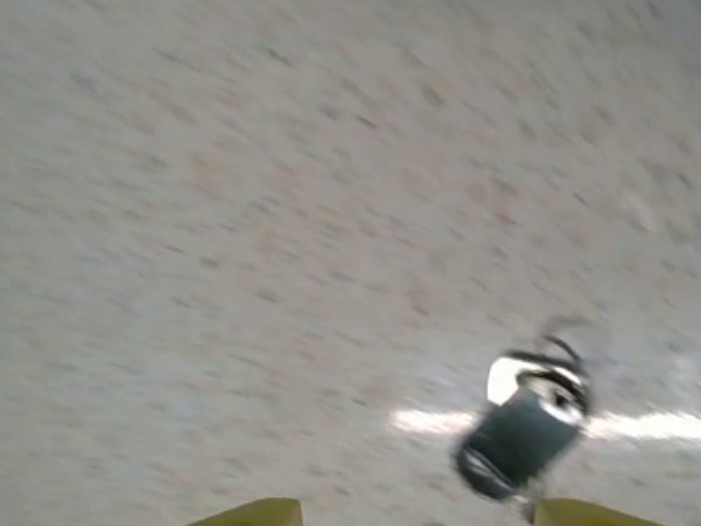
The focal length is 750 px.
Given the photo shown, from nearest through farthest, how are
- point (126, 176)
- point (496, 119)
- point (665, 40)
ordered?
point (665, 40) < point (496, 119) < point (126, 176)

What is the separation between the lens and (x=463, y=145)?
0.191 meters

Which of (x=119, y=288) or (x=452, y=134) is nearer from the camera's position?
(x=452, y=134)

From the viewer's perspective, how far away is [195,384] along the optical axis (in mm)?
271

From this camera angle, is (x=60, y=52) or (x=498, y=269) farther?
(x=60, y=52)

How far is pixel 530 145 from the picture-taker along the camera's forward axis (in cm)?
18.1

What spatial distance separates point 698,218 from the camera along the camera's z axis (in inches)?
6.51

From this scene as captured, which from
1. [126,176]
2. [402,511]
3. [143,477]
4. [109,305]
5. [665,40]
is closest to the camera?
[665,40]

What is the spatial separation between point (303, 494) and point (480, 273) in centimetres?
11.0

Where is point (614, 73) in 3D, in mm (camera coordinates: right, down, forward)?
(60, -43, 166)

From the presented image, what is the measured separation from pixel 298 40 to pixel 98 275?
0.126 m

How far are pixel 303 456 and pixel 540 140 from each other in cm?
13.5

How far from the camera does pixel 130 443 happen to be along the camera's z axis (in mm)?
301

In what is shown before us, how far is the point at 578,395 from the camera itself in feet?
0.632

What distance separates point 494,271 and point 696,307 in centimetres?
5.1

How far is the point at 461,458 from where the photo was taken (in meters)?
0.218

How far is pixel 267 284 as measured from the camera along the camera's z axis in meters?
0.239

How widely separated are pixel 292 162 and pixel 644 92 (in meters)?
0.101

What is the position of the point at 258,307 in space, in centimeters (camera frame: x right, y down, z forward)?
(-2.9, 1.4, 24.4)

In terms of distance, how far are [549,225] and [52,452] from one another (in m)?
0.249

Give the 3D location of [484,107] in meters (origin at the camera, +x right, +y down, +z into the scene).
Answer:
(0.034, -0.039, 0.185)

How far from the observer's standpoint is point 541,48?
0.568ft
